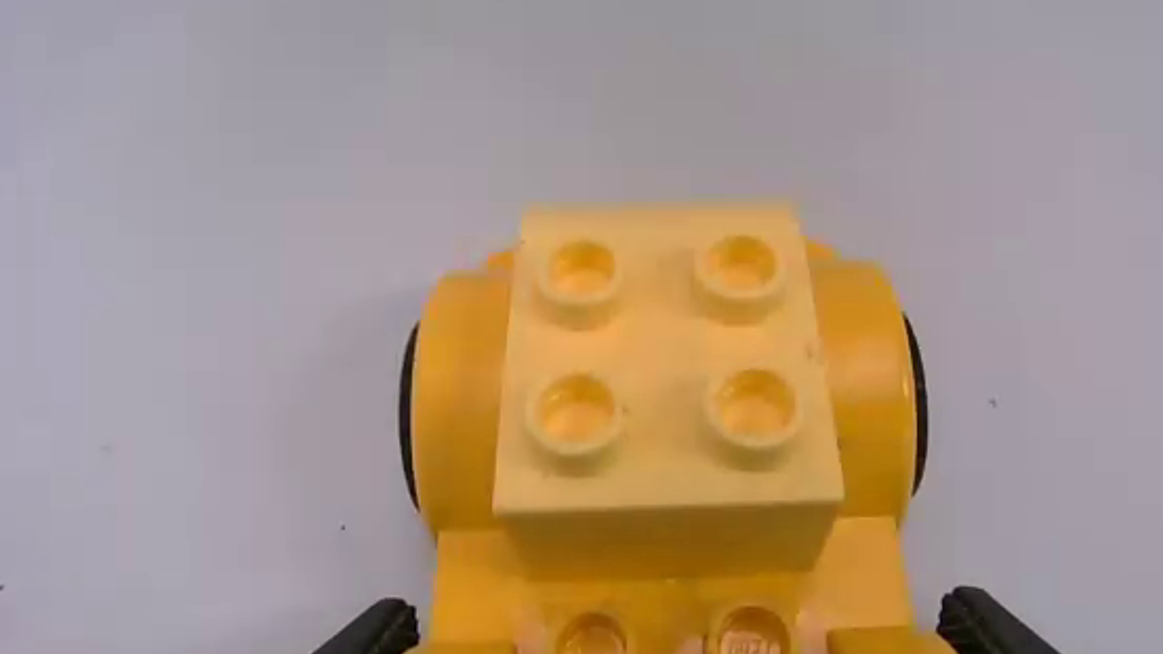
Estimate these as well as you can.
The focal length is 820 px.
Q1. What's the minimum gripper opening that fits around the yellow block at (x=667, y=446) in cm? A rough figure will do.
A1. approximately 3 cm

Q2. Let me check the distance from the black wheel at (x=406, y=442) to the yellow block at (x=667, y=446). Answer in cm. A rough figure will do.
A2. approximately 4 cm

